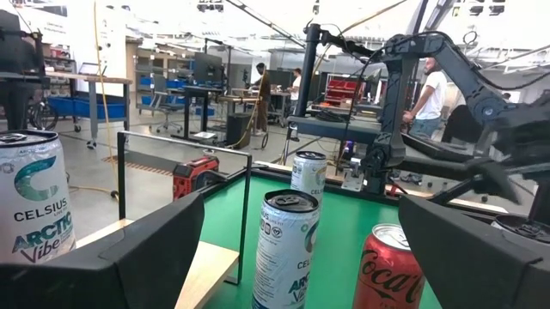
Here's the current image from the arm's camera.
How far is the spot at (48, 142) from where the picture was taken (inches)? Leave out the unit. 8.7
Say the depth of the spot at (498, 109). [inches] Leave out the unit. 19.5
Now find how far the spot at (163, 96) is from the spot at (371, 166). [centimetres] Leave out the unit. 507.8
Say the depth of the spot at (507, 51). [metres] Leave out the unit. 4.214
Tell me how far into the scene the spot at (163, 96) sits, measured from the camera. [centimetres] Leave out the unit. 508.6
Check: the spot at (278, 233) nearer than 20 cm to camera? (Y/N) N
